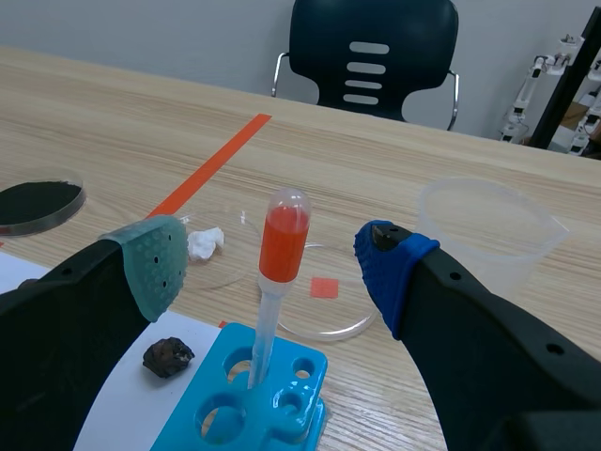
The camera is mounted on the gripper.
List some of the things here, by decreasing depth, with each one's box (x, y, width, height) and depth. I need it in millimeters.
- dark blue chair: [271, 0, 188, 130], 1060 mm
- orange tape strip: [147, 114, 124, 103], 362 mm
- petri dish with black powder: [0, 167, 85, 70], 335 mm
- clear petri dish: [180, 210, 79, 79], 304 mm
- crumpled white tissue: [188, 227, 36, 33], 295 mm
- red square piece: [310, 277, 29, 22], 285 mm
- clear petri dish: [279, 243, 99, 98], 277 mm
- white paper sheet: [0, 252, 49, 42], 277 mm
- clear plastic beaker: [416, 179, 152, 121], 235 mm
- dark brown rock: [143, 337, 51, 42], 215 mm
- white paper sheet: [74, 312, 146, 139], 210 mm
- blue test tube rack: [151, 323, 176, 128], 148 mm
- plastic pipette: [249, 188, 62, 200], 99 mm

